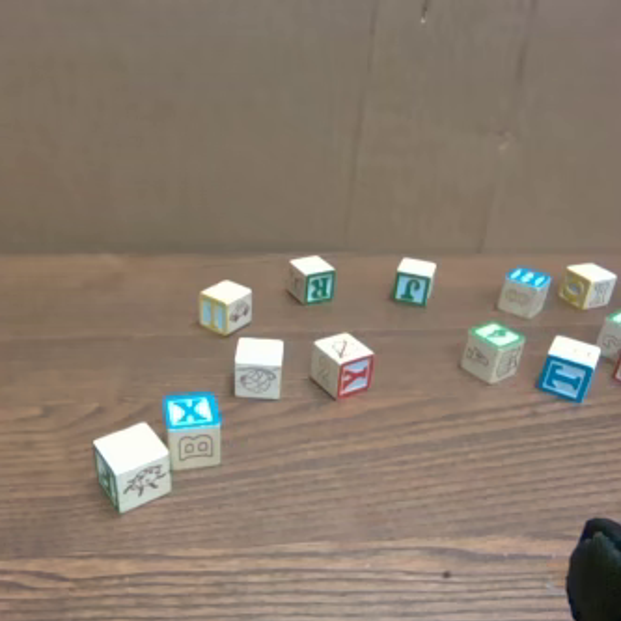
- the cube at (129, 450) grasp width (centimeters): 3.8
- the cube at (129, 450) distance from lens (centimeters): 31.5
